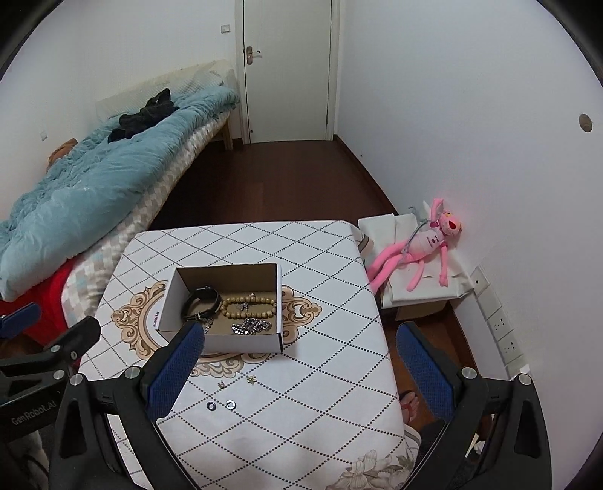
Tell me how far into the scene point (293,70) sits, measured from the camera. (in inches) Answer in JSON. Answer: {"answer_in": 64.3}
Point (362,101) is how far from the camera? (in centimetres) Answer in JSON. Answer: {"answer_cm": 136.7}
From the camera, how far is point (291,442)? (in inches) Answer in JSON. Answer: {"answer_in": 9.1}
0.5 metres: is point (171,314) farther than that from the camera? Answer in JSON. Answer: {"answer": false}
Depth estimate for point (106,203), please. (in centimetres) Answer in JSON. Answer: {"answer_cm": 44.9}
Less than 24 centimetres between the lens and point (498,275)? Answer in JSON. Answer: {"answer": false}
